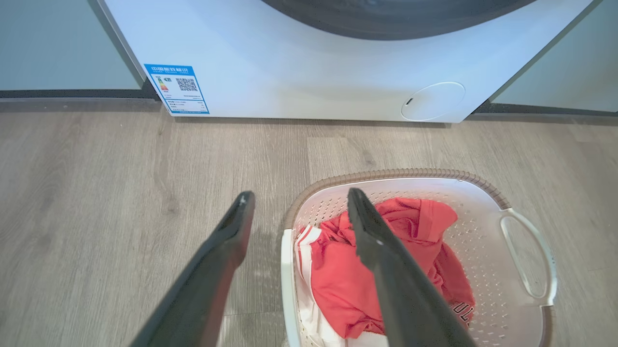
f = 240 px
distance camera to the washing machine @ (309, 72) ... 35.7 centimeters
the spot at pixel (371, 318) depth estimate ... 30.7 centimeters
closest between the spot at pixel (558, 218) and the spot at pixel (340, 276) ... the spot at pixel (340, 276)
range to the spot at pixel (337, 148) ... 48.6 centimeters
